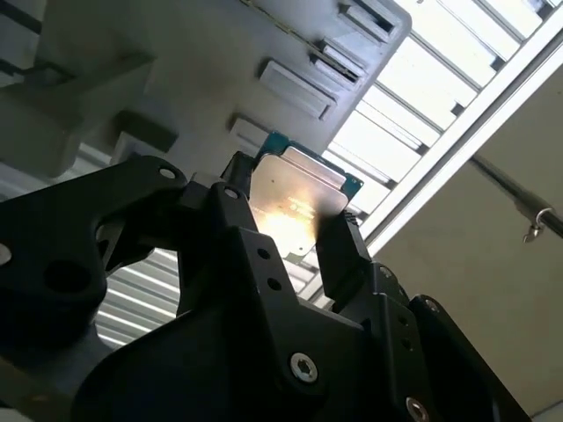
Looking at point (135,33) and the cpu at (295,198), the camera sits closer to the cpu at (295,198).
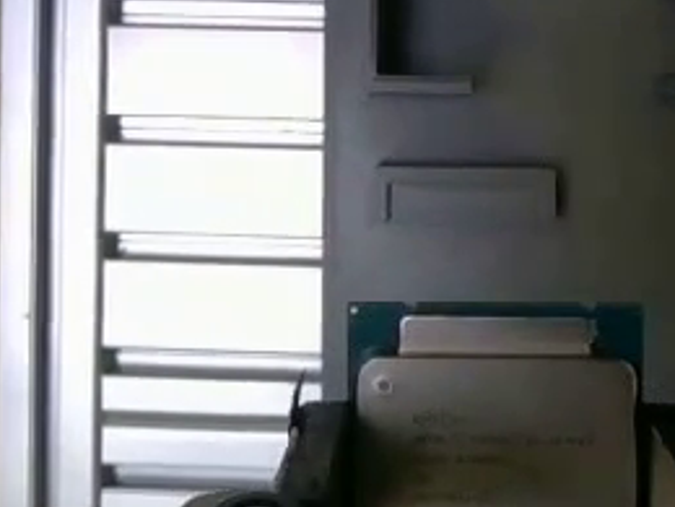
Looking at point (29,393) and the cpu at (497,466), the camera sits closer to the cpu at (497,466).
